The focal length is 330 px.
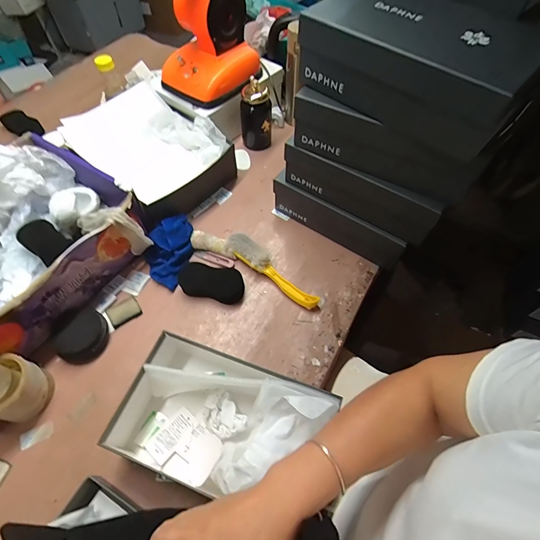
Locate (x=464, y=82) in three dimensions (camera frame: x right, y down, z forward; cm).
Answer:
(22.2, -21.4, 38.0)

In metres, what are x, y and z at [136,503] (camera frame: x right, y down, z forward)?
(-0.195, 0.342, 0.488)

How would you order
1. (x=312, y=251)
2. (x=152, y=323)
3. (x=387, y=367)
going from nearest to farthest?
(x=152, y=323), (x=312, y=251), (x=387, y=367)

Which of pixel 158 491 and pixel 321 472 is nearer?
pixel 321 472

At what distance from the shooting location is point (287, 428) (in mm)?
438

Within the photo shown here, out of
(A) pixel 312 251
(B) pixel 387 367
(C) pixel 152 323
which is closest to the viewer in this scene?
(C) pixel 152 323

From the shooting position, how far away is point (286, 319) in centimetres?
63.7

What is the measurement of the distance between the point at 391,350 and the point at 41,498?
1.01m

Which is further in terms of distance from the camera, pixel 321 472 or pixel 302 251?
pixel 302 251

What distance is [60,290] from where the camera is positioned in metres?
0.58

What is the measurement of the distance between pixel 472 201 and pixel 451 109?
22.65 inches

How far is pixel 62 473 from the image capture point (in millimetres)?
508

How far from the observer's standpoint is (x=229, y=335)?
622 millimetres

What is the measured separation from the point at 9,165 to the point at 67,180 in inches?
4.86

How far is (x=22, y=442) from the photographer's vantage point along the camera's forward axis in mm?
529

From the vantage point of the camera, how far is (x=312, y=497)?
0.989 feet

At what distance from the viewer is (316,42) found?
469 millimetres

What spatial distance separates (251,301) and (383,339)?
67.6 cm

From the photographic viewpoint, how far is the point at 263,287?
675 mm

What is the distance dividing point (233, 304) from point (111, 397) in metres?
0.26

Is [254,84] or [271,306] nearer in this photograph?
[271,306]

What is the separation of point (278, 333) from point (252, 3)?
41.34 inches

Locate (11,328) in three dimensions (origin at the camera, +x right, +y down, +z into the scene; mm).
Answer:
(-415, 95, 536)
